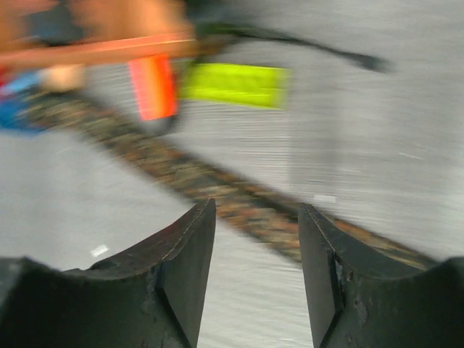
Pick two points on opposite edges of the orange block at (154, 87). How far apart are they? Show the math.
Physical size: about 5.5 cm
Opposite edges: (147, 57), (161, 117)
Size in the image = sqrt((161 - 147)^2 + (117 - 57)^2) = 62 px
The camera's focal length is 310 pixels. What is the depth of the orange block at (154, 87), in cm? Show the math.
Depth = focal length * physical size / size in the image = 310 * 5.5 / 62 = 27.5 cm
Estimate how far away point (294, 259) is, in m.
0.27
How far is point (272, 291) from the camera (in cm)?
28.2
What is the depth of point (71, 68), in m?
0.34
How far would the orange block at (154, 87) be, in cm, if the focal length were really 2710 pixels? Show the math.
Depth = focal length * physical size / size in the image = 2710 * 5.5 / 62 = 240.4 cm
